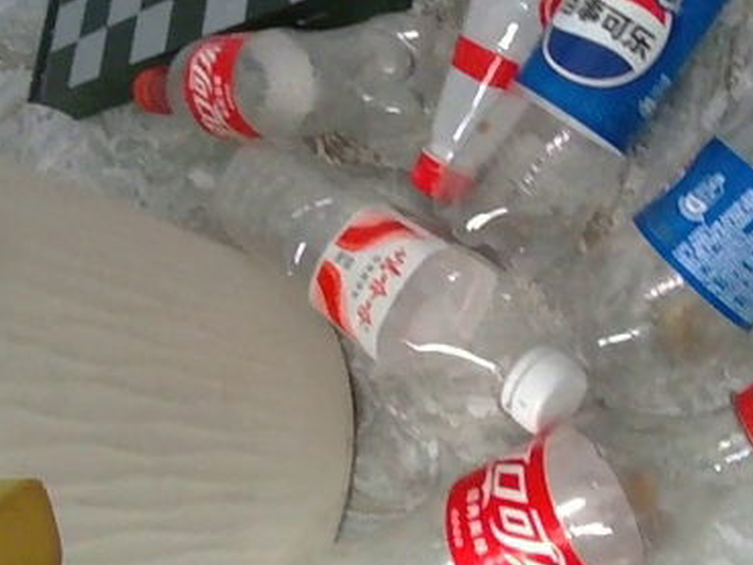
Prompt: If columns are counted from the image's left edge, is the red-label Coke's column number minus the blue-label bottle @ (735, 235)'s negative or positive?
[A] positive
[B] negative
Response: B

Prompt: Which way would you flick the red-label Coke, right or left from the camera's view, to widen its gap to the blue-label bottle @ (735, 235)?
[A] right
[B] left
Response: B

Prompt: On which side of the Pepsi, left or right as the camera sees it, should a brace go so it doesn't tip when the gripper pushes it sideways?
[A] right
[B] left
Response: A

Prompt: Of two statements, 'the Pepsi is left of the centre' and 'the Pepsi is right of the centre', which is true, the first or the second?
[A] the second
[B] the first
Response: A

